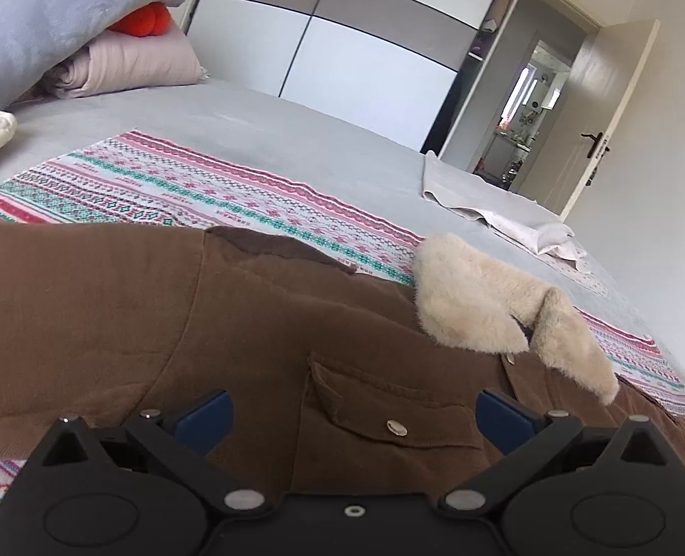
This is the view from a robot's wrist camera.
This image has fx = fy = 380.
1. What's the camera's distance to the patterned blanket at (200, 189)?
41.0 cm
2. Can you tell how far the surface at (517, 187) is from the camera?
253.4 cm
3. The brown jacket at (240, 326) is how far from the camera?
21.5 cm
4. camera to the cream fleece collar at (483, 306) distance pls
31.8 cm
